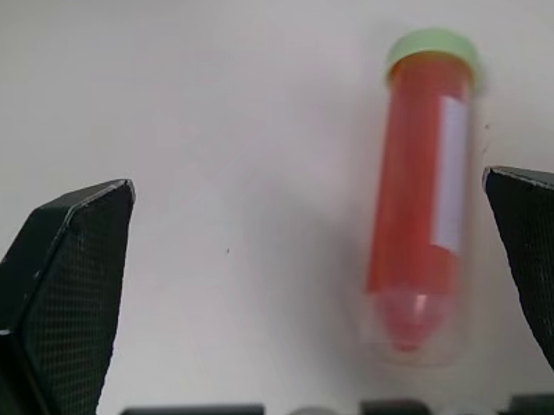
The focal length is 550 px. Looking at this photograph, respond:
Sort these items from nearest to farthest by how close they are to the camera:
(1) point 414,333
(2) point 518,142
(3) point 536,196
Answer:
(3) point 536,196 → (1) point 414,333 → (2) point 518,142

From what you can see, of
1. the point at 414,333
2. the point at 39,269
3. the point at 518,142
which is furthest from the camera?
the point at 518,142

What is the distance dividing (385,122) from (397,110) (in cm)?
1.4

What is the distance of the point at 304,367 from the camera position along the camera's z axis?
17.1 cm

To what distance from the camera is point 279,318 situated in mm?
179

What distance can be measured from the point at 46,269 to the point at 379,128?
0.16 metres

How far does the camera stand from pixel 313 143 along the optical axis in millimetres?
210

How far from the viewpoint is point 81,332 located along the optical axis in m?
0.07

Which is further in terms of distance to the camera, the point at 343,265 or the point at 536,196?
the point at 343,265

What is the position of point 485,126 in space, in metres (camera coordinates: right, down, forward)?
(0.077, -0.030, 0.206)

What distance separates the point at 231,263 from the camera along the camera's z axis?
7.47 inches

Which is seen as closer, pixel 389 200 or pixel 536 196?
pixel 536 196

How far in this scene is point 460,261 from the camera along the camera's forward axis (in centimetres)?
18.2

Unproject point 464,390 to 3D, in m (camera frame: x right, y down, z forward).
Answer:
(0.054, 0.053, 0.162)

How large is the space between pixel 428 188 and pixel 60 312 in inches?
5.25

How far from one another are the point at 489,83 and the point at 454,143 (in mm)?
45

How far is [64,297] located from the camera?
0.07 meters

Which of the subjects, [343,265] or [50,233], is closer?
[50,233]

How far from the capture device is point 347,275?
18.4 cm

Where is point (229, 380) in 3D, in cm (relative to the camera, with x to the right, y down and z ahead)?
(-1.4, 5.3, 17.1)

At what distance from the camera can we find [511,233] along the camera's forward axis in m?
0.10

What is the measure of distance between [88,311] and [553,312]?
6.8 centimetres

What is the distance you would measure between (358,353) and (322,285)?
2.5 cm
